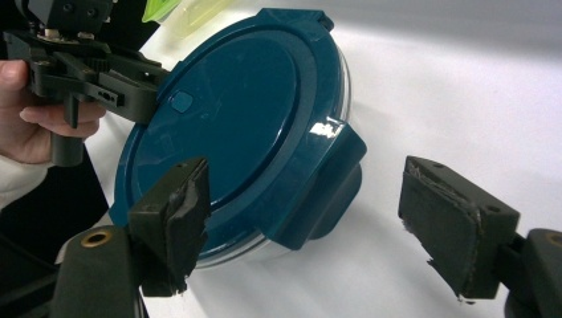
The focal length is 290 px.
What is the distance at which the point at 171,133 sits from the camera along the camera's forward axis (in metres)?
0.16

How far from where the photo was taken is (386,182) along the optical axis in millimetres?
159

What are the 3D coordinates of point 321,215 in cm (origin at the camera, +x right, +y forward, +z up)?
(1.5, 10.9, -2.1)

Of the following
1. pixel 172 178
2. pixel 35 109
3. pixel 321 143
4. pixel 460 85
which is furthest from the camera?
pixel 35 109

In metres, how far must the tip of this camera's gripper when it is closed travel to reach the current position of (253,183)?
0.02

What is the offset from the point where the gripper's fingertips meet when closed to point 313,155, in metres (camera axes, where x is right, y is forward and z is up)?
(0.003, -0.006, 0.008)

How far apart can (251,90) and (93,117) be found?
0.579 feet

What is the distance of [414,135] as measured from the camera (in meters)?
0.16

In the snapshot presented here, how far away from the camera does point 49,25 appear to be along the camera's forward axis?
0.21 m

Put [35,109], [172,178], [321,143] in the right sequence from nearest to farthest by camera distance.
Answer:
[172,178]
[321,143]
[35,109]

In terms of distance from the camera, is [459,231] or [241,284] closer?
[459,231]

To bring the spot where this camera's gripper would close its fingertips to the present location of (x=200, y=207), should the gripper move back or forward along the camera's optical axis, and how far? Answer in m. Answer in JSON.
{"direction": "back", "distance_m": 0.029}

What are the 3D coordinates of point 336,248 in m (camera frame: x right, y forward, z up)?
(0.030, 0.157, -0.049)

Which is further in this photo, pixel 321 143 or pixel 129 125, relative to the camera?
pixel 129 125

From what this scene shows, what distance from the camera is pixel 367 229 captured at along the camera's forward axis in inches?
6.02

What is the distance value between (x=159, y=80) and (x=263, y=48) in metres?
0.12

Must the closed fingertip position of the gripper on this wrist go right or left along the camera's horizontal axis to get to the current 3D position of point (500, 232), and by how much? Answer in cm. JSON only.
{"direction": "right", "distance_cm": 4.1}

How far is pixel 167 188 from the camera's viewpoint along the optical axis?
0.07 m

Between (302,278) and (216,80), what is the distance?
0.12 metres

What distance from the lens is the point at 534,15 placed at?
0.515ft

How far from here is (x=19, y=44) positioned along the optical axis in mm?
195

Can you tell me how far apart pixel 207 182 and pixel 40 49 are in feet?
0.62

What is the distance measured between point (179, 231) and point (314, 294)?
108 millimetres

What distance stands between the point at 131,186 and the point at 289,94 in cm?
10.6

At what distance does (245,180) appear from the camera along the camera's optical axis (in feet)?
0.38

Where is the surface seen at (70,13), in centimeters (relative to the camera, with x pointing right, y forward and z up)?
(-15.9, 21.7, 11.0)

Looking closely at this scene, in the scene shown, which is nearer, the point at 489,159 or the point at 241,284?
the point at 489,159
